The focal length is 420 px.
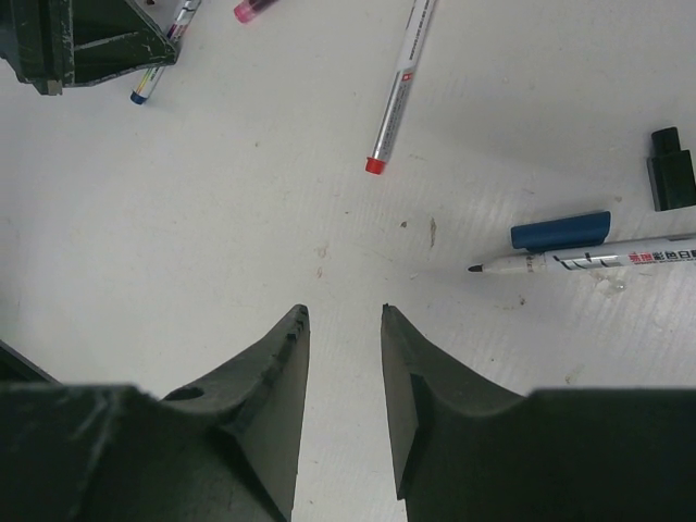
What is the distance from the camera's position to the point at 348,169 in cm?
24.3

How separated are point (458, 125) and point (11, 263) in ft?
1.416

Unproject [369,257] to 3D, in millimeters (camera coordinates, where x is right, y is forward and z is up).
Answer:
(11, 243, 4)

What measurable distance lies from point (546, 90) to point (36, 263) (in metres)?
0.433

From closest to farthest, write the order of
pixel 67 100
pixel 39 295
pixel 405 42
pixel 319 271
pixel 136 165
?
1. pixel 405 42
2. pixel 319 271
3. pixel 136 165
4. pixel 67 100
5. pixel 39 295

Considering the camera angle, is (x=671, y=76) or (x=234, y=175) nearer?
(x=671, y=76)

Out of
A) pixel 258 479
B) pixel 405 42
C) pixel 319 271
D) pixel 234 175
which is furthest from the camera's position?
pixel 234 175

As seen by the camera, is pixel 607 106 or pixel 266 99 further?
pixel 266 99

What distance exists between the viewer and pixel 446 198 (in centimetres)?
22.1

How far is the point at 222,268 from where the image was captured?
29.1cm

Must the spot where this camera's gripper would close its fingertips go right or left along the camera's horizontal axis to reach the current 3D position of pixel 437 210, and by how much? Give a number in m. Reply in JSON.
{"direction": "right", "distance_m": 0.048}

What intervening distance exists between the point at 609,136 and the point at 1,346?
1.760 feet

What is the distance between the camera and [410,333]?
0.114 metres

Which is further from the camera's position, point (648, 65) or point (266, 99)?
point (266, 99)

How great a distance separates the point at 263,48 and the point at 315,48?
38mm

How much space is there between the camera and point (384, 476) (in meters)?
0.252

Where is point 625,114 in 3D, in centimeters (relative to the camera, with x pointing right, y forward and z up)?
(12.1, 18.4, 6.5)

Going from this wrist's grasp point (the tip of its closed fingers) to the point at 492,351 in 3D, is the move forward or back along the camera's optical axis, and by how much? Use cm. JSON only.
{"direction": "forward", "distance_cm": 6.8}

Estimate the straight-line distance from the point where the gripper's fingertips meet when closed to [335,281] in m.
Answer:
0.105

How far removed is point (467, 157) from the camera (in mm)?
214

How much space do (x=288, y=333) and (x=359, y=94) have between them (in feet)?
0.557

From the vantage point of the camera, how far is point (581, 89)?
19.0 cm

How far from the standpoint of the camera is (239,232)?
281mm

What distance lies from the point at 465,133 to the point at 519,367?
12.1 centimetres

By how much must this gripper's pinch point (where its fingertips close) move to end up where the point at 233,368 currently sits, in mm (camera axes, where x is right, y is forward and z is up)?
(-23, -60, -4)

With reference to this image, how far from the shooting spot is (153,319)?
32.5 cm

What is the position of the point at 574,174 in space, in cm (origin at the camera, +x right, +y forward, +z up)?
(10.4, 19.4, 4.1)
